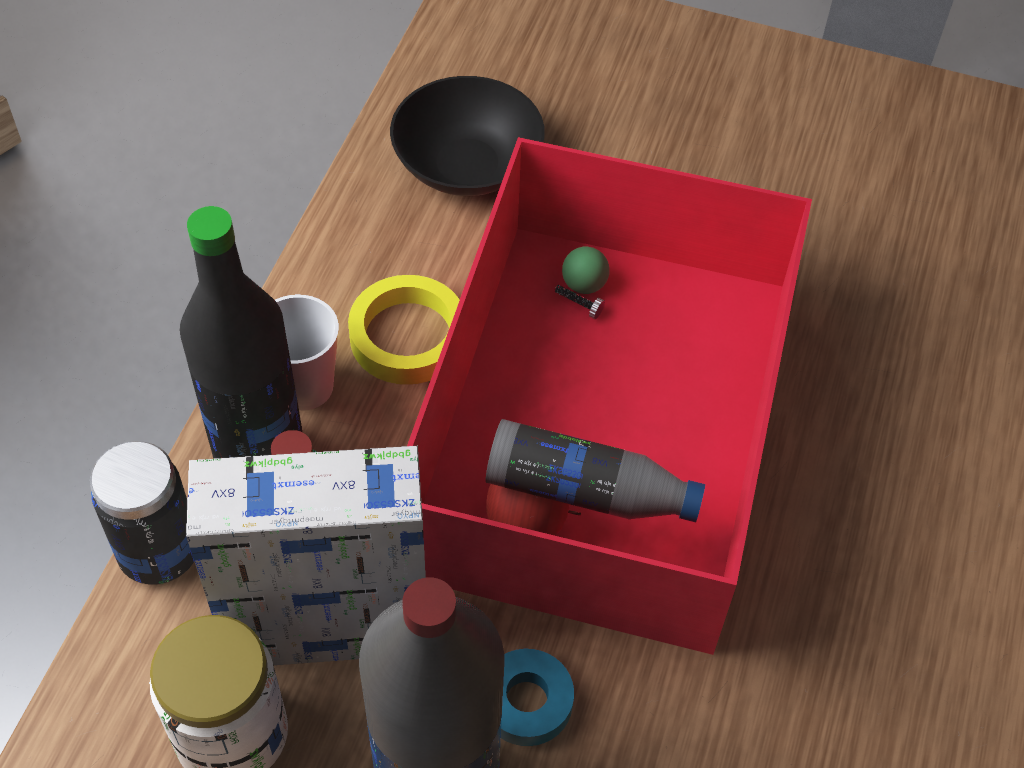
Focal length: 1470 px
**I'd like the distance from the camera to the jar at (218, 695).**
3.2 ft

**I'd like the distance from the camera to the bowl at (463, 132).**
4.8 ft

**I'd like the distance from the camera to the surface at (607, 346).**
4.3 ft

